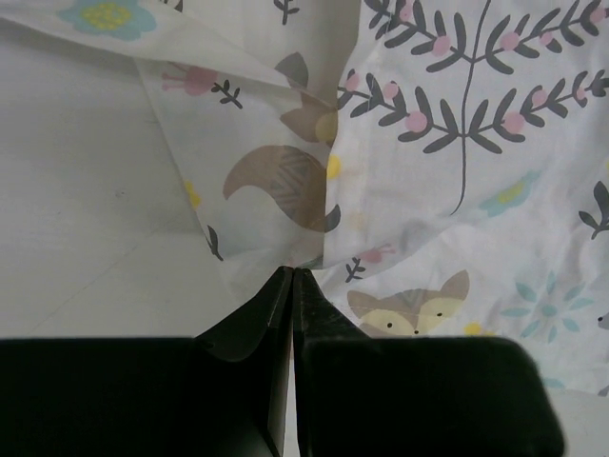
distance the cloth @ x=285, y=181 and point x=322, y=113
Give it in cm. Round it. 3 cm
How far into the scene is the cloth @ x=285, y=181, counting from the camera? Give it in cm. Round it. 16 cm
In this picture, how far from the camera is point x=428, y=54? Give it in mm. 137 mm
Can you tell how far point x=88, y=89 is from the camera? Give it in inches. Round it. 6 in
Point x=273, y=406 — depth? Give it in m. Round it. 0.08 m
